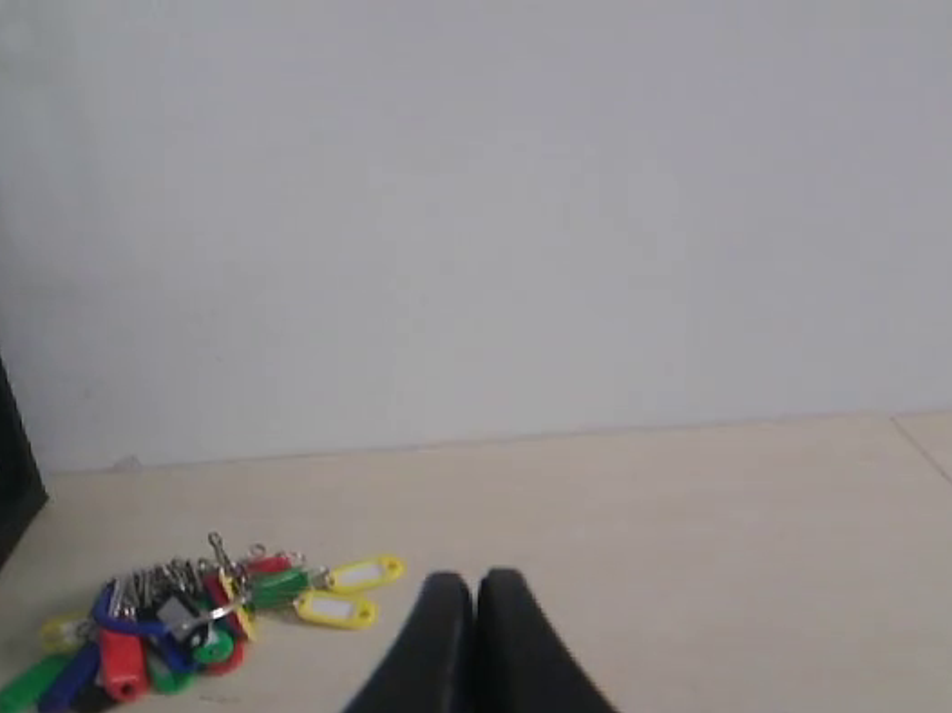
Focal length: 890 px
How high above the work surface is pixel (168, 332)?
It's 4.5 inches up.

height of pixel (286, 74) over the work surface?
Its height is 11.1 inches.

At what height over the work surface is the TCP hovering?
The tips are 10.9 inches up.

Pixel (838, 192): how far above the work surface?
It's 7.3 inches up.

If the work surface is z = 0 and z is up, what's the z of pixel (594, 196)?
It's 7.6 inches up.

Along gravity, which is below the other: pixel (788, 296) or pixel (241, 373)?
It's pixel (241, 373).

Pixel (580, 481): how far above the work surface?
Its height is 0.0 inches.

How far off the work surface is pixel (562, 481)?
It's 0.0 inches up.

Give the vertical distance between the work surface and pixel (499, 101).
It's 10.2 inches up.

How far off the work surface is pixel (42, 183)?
It's 8.8 inches up.

